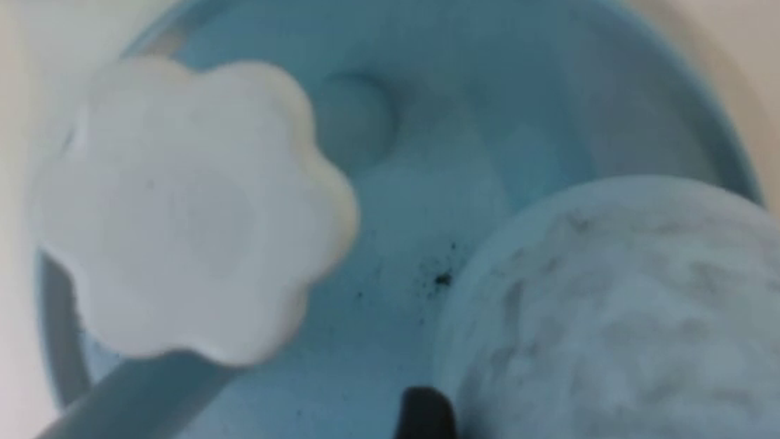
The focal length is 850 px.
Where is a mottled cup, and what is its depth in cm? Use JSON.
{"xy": [619, 348], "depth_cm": 9.0}
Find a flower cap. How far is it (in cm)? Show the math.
Position in the image: (192, 215)
Edges: (103, 345), (285, 72)
Apparent size = sqrt((285 - 103)^2 + (345 - 72)^2) = 328 px
Actual size ≈ 3.4 cm
Depth = focal length * actual size / apparent size = 850 * 3.4 / 328 = 8.8 cm
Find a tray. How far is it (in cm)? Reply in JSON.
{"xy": [479, 25], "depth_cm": 20.9}
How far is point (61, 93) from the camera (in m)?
0.23
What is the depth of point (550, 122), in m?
0.21
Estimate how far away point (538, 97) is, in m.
0.21
